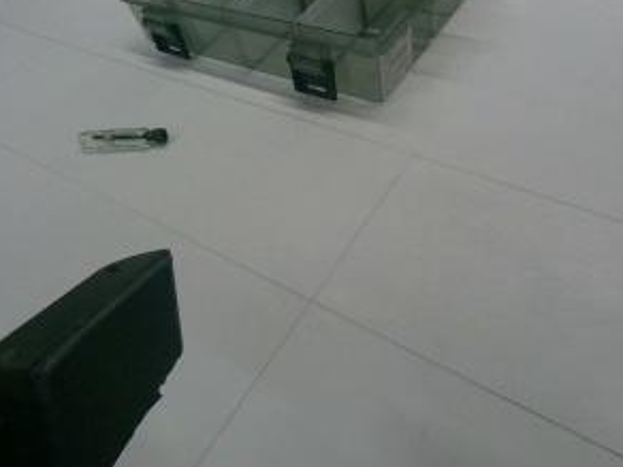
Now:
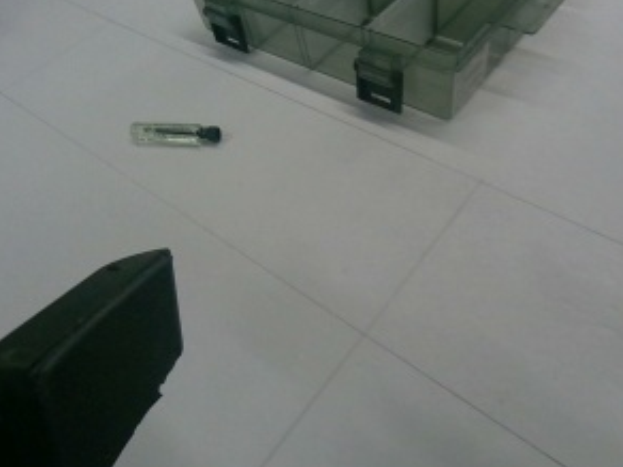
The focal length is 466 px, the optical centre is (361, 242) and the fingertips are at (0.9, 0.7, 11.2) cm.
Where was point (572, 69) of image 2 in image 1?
[494, 48]
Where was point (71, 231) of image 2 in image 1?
[26, 239]
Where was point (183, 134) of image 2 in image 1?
[130, 138]
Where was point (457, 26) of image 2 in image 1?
[384, 17]
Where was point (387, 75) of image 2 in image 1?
[318, 65]
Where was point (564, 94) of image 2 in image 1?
[486, 71]
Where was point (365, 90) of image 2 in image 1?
[302, 82]
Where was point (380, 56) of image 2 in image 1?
[310, 47]
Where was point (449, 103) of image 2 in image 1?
[379, 86]
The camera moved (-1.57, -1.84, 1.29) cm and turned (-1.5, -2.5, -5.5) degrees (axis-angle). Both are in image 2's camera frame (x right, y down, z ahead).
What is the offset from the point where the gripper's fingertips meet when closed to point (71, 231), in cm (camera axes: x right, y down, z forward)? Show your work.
In image 1: (26, 239)
Lens distortion: small
With the camera's turn undone = (26, 239) rotated by (1.5, 2.5, 5.5) degrees = (58, 197)
Shift in y = 197 - 231 = -34 px
Pixels from centre = 197 - 242 = -45 px
Depth = (focal length × move down - pixels from centre × move ahead) / shift = (466 × (-1.84) - (-45) × 1.29) / (-34) = (-857.44 - (-58.05)) / (-34) = -799.39 / (-34) = 23.5 cm
Right of the camera ≈ -14.8 cm
Down from the camera ≈ -0.6 cm
From the fingertips = (right, down, depth) - fingertips = (-14.8, -0.6, 23.5) - (0.9, 0.7, 11.2) = (-15.7, -1.3, 12.3) cm
Between the fingers? no
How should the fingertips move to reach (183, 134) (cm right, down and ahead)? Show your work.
In image 1: (130, 138)
Lens distortion: small
With the camera's turn undone = (130, 138) rotated by (1.5, 2.5, 5.5) degrees = (165, 107)
Shift in y = 107 - 134 = -27 px
Pixels from centre = 107 - 242 = -135 px
Depth = (focal length × move down - pixels from centre × move ahead) / shift = (466 × (-1.84) - (-135) × 1.29) / (-27) = (-857.44 - (-174.15)) / (-27) = -683.29 / (-27) = 25.3 cm
Right of the camera = (x - centre x) × depth / focal length = (183 - 361) × 25.3 / 466 = -9.7 cm
Down from the camera = (y - centre y) × depth / focal length = (134 - 242) × 25.3 / 466 = -5.9 cm
From the fingertips = (right, down, depth) - fingertips = (-9.7, -5.9, 25.3) - (0.9, 0.7, 11.2) = (-10.6, -6.6, 14.1) cm
Between the fingers? no
